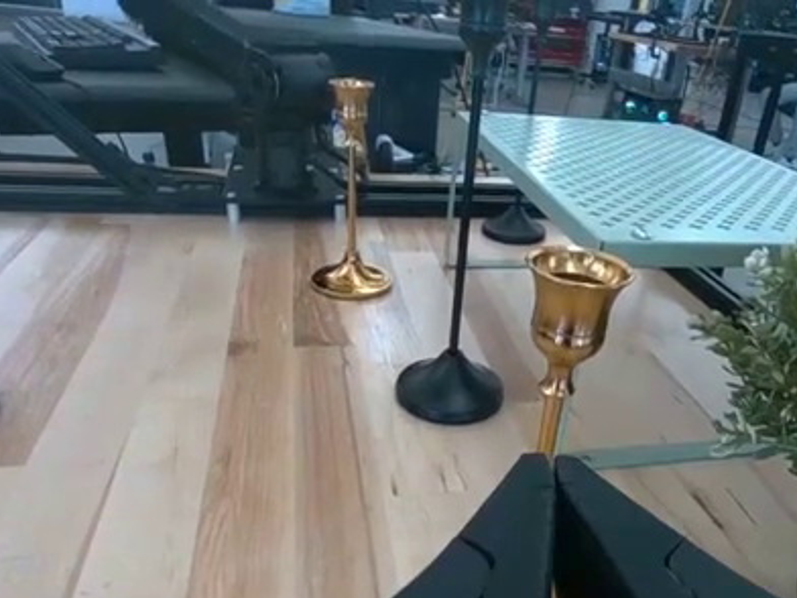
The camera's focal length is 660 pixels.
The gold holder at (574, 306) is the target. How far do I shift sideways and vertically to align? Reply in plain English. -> Needs 1.4 centimeters to the right and 0.5 centimeters up to point at the gold holder at (574, 306).
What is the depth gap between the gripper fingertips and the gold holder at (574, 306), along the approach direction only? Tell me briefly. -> About 9.4 centimeters.
